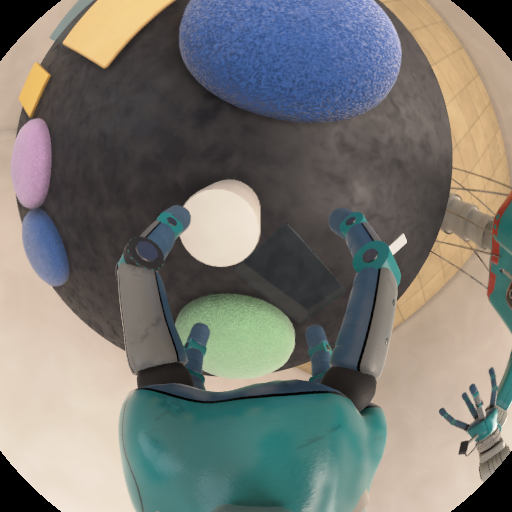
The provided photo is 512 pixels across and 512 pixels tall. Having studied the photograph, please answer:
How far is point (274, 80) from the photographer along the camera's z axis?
16.4 cm

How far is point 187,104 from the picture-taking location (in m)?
0.221

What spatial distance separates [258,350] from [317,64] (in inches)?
19.09

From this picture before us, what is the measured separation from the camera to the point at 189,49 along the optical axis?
0.468ft

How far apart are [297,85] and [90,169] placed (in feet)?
1.285

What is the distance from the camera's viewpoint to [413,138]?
0.223 metres

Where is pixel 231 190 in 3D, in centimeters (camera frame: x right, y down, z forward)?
(-2.6, -7.1, 20.0)

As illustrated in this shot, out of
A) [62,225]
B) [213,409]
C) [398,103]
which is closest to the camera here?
[213,409]

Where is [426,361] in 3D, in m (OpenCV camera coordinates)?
(1.469, 0.909, 1.028)

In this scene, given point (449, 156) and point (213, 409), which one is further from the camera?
point (449, 156)

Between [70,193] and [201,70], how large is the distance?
376 millimetres

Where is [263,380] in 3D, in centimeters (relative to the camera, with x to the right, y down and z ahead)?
(6.0, 99.5, 133.0)

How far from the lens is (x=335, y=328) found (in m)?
0.430

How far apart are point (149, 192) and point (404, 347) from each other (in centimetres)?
210.9

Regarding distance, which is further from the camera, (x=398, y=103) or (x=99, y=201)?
(x=99, y=201)

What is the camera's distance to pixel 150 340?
0.040 m

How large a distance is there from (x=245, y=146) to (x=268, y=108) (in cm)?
6.8

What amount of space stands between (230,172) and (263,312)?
25.9cm

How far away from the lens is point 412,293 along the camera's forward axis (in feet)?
4.328

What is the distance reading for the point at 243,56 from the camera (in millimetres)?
141

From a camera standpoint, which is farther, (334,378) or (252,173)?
(252,173)

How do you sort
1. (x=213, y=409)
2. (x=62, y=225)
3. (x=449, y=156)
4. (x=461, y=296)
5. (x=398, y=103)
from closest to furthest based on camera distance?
(x=213, y=409) < (x=398, y=103) < (x=449, y=156) < (x=62, y=225) < (x=461, y=296)

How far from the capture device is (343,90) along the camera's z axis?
16.4 cm
